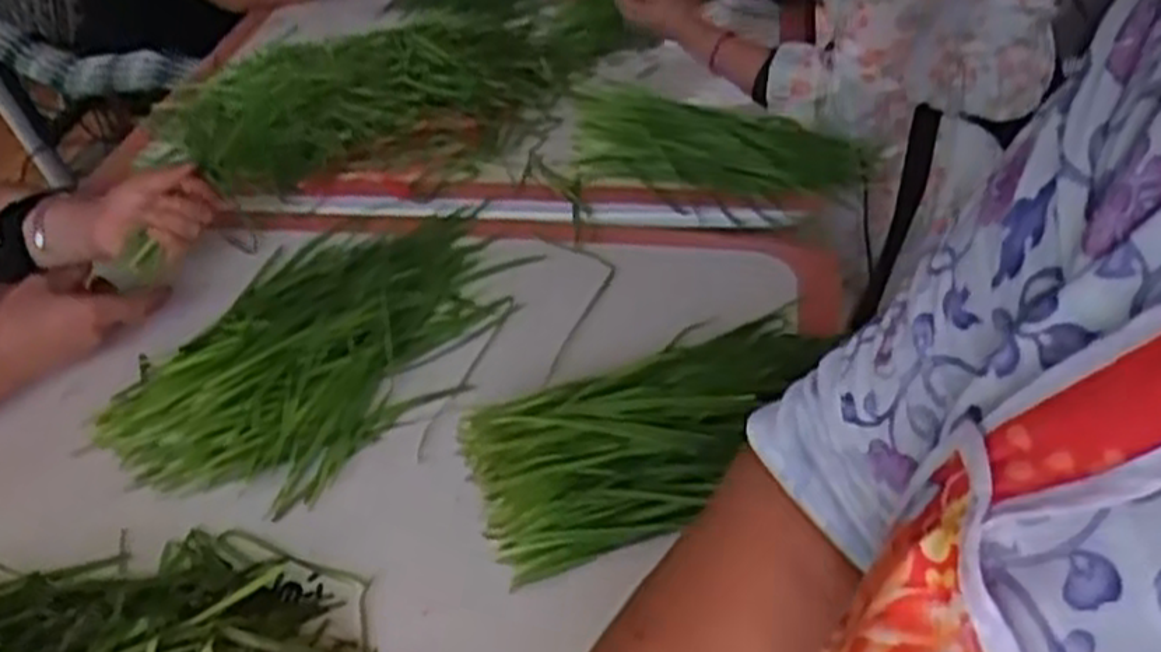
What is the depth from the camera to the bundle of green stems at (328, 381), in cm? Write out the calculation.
Edges: (138, 483), (465, 222)
Real span across the line of sight ≈ 35.8 cm
Apparent span = sqrt((465 - 138)^2 + (483 - 222)^2) = 418 px
Focal length ≈ 1040 px
Distance = focal length * real span / apparent span = 1040 * 35.8 / 418 = 89.1 cm
